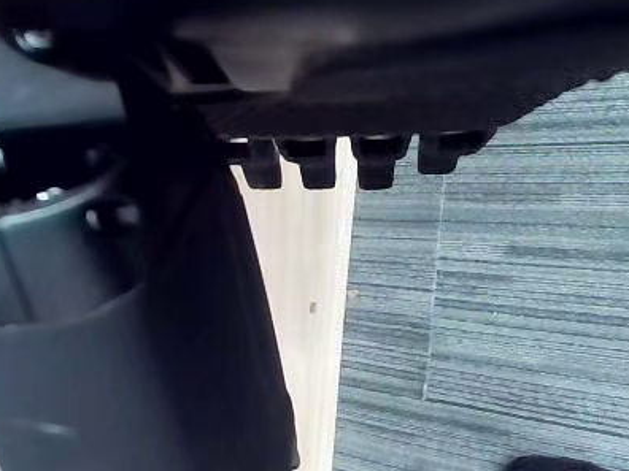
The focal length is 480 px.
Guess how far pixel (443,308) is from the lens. The depth is 58.0 cm.
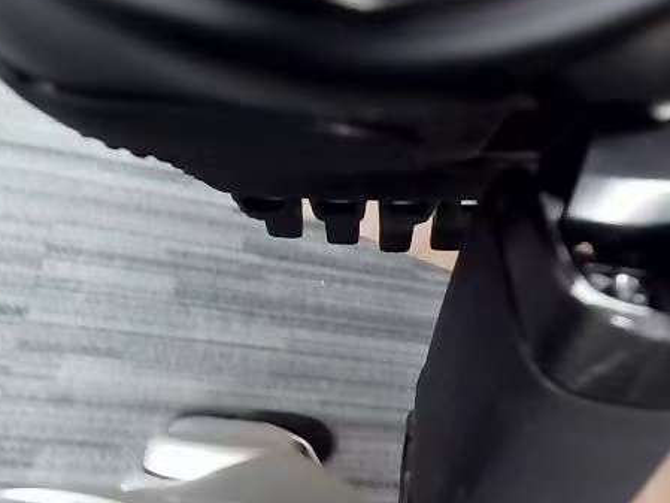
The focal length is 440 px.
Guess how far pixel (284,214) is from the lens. The depth is 11.9 cm.
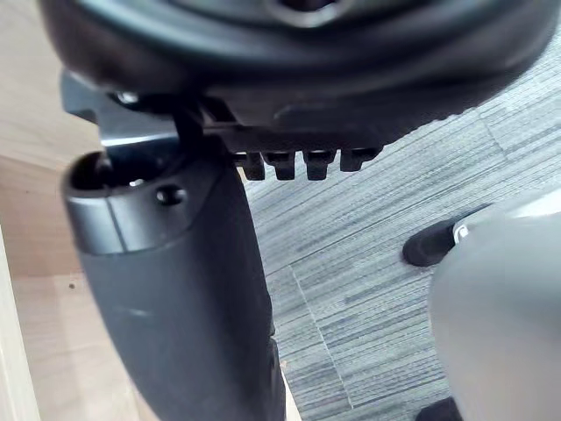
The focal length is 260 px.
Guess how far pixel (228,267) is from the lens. The depth is 6.7 cm.
